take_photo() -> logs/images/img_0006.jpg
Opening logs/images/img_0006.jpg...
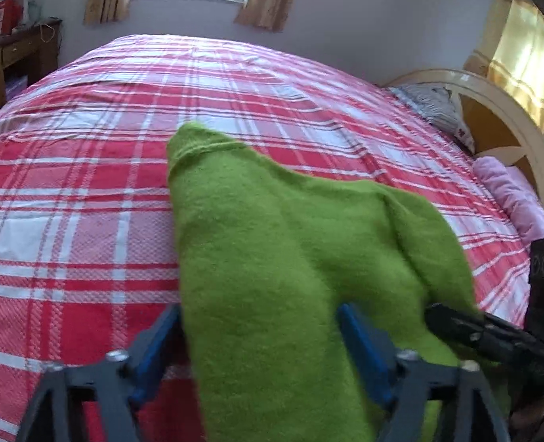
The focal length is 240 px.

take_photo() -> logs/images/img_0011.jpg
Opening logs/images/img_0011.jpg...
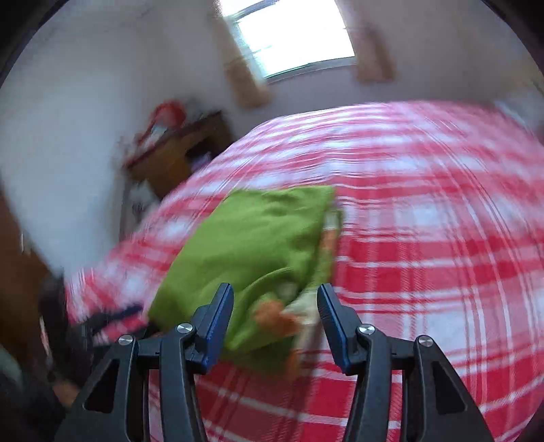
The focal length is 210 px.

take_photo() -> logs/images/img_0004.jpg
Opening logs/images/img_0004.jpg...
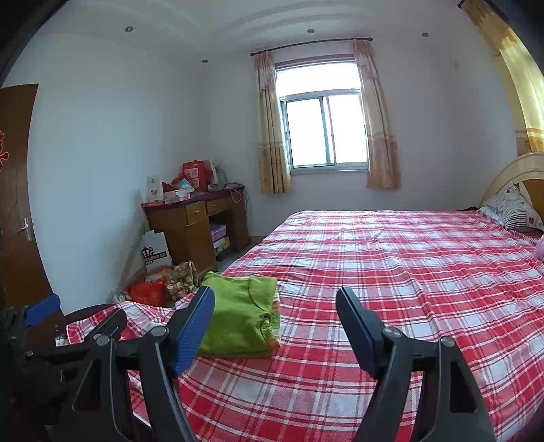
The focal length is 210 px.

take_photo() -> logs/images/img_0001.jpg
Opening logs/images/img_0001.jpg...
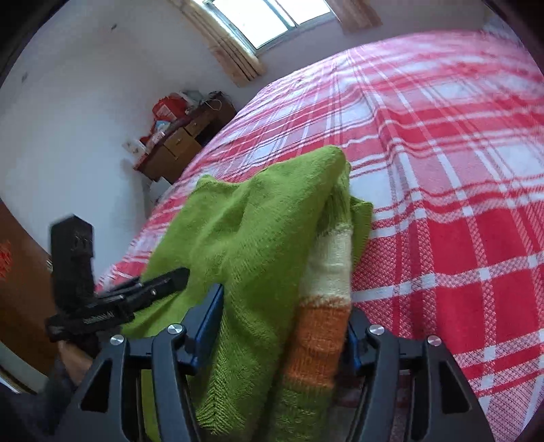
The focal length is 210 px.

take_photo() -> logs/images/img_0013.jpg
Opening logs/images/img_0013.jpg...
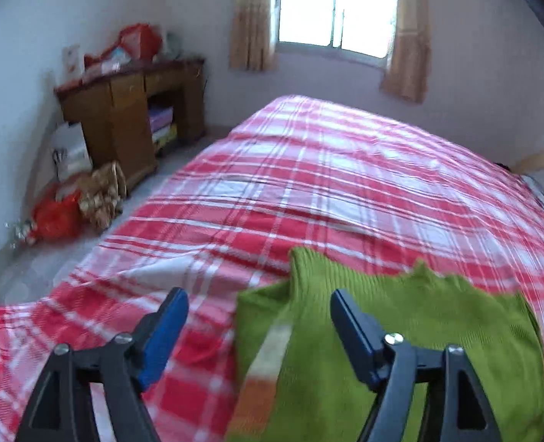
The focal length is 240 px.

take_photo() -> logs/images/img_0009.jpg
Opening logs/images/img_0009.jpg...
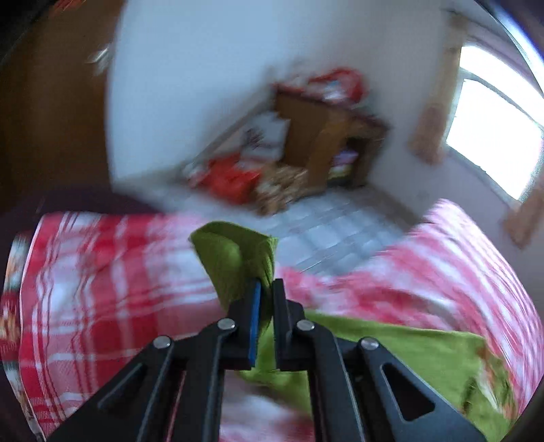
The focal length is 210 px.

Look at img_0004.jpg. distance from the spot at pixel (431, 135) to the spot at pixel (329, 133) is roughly 49 inches
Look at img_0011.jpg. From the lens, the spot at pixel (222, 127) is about 85 inches away.
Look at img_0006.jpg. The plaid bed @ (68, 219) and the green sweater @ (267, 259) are 5 inches apart.
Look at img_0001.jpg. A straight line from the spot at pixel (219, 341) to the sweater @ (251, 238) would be 2 inches long.
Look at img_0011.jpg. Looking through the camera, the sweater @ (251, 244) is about 9 inches away.
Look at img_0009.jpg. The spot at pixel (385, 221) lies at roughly 66 inches from the camera.
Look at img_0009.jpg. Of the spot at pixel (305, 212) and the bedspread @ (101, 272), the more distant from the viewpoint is the spot at pixel (305, 212).
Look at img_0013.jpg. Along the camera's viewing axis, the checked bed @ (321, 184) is 14 inches out.
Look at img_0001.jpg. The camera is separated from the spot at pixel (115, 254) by 59 inches.
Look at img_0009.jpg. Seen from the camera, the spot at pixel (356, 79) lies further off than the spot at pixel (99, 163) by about 21 inches.
